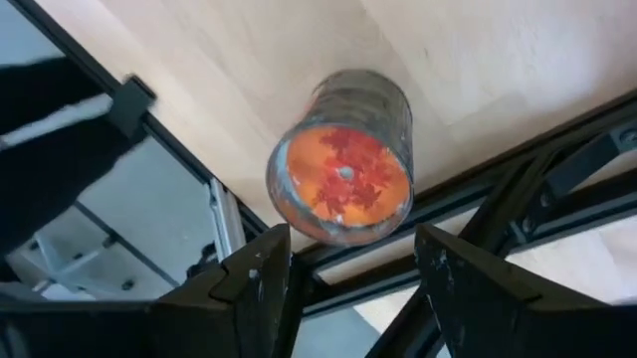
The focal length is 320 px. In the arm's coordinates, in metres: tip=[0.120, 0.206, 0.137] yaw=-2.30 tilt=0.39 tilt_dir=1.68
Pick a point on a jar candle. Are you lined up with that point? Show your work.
Jar candle: pixel (342, 158)
Going straight down, the gripper lands at: (373, 154)
Gap right in the picture ≈ -0.014 m
Gap up in the picture ≈ -0.005 m
Picture right, in the arm's axes = (cos(yaw), sin(yaw)) = (cos(-2.30), sin(-2.30)) = (-0.666, -0.746)
Picture up, in the arm's axes = (-sin(yaw), cos(yaw)) = (0.746, -0.666)
Move = gap right × picture right + gap up × picture up = -0.014 × (-0.666, -0.746) + (-0.005) × (0.746, -0.666) = (0.006, 0.014) m
Target = tip + move = (0.120, 0.206) + (0.006, 0.014) = (0.126, 0.220) m
Length of the move = √(0.006² + 0.014²) = 0.015 m
Lined up (within 0.02 m)? 0.015 < 0.02, so yes
